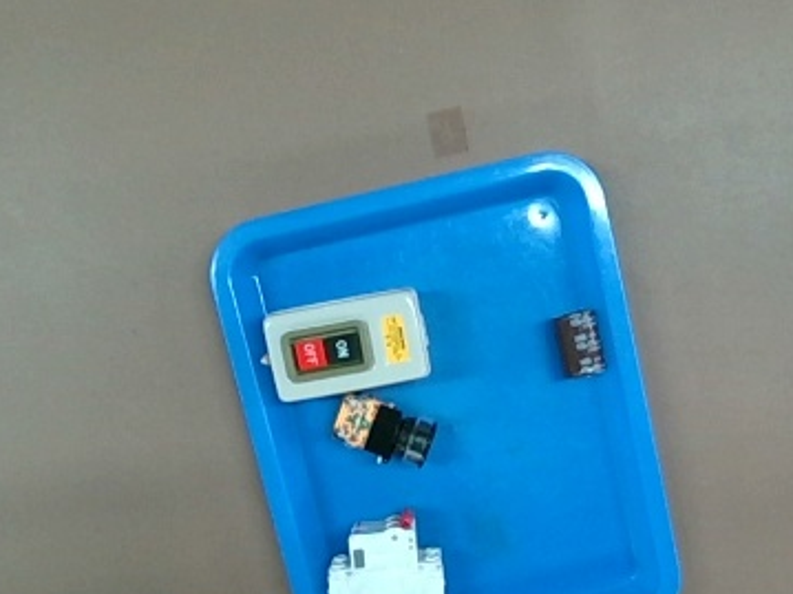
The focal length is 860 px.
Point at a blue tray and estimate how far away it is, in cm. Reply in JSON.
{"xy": [540, 493], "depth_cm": 61.2}
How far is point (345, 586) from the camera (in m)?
0.58
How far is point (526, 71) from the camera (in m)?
0.57
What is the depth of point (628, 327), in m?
0.57
